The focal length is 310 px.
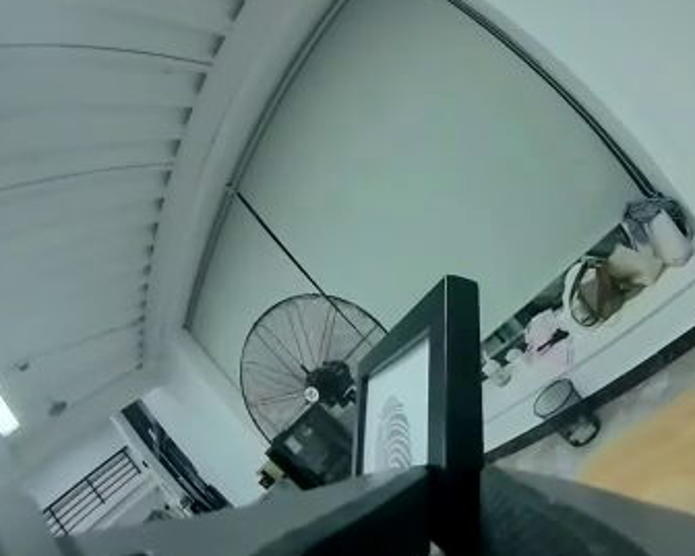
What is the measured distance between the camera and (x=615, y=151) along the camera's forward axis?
3.302ft

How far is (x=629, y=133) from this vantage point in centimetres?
81.9

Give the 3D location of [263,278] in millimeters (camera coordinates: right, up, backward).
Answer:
(-611, 4, -2380)

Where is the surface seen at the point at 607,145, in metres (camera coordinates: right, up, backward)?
(1.085, 0.640, -1.028)

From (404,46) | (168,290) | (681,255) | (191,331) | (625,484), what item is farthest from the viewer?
(191,331)

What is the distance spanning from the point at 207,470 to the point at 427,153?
15.749 ft

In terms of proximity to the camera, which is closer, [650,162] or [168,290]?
[650,162]

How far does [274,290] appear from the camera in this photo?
2.353 m

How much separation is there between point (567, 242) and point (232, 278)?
7.798ft

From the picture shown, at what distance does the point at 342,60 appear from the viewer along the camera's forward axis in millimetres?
1652

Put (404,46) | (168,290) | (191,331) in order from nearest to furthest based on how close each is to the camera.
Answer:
(404,46)
(168,290)
(191,331)

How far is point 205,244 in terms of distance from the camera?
2670mm

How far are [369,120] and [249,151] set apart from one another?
3.002 ft

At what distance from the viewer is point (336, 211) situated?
1.886 metres

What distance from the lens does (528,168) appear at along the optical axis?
1258 mm

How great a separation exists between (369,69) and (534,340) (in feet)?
5.487

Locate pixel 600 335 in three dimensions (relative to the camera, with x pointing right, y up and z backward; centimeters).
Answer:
(106.3, -23.3, -102.3)

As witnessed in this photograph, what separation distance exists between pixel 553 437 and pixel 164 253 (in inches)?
122.56

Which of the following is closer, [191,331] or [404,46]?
[404,46]

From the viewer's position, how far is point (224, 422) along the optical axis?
3.115 meters

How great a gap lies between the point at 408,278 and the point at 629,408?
1.307m

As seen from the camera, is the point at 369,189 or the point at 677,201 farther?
the point at 369,189

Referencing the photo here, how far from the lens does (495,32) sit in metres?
1.186
